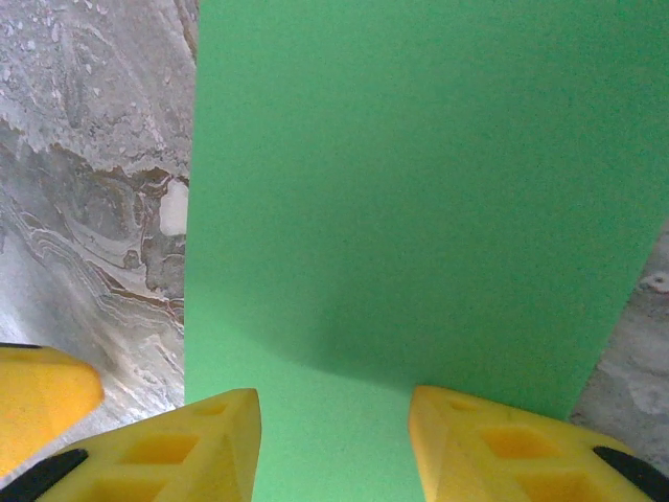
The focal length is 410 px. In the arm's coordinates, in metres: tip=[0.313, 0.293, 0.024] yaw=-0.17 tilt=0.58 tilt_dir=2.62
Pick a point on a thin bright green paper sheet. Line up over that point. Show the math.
Thin bright green paper sheet: pixel (429, 182)
Where the gripper would land: (357, 389)
Offset right in the picture ≈ 0.017 m
Offset up in the picture ≈ 0.051 m
Picture right, in the arm's axes = (cos(yaw), sin(yaw)) = (cos(-0.17), sin(-0.17)) = (0.986, -0.169)
Picture up, in the arm's axes = (-sin(yaw), cos(yaw)) = (0.169, 0.986)
Move = offset right × picture right + offset up × picture up = 0.017 × (0.986, -0.169) + 0.051 × (0.169, 0.986) = (0.025, 0.047) m
Goal = tip + move = (0.313, 0.293) + (0.025, 0.047) = (0.338, 0.340) m
Distance to move = √(0.025² + 0.047²) = 0.053 m
Already lined up (within 0.02 m)? 0.053 ≥ 0.02, so no
